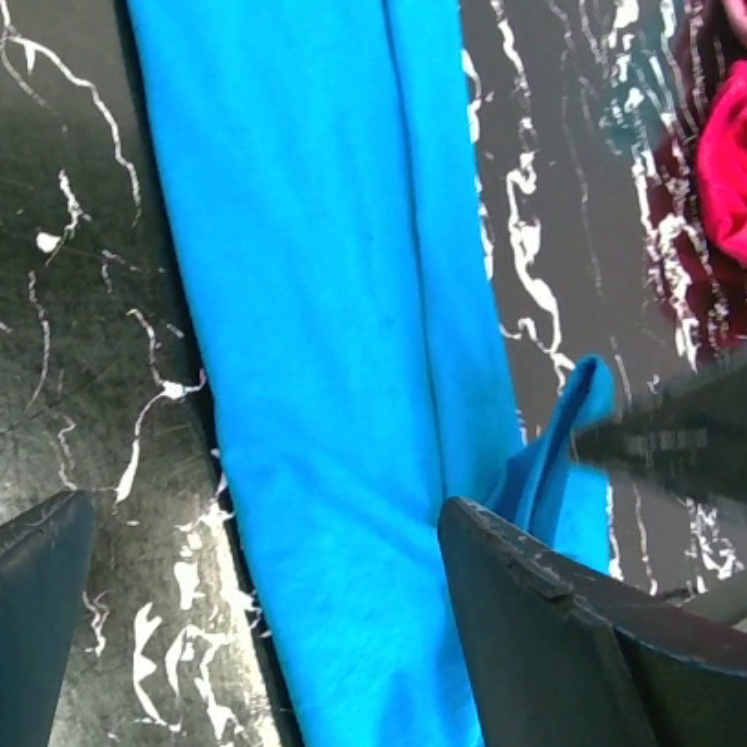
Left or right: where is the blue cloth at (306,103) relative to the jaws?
Right
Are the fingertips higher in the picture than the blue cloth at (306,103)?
No
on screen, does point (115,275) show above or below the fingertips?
Above
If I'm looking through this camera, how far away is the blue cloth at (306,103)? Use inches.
~10.2 inches
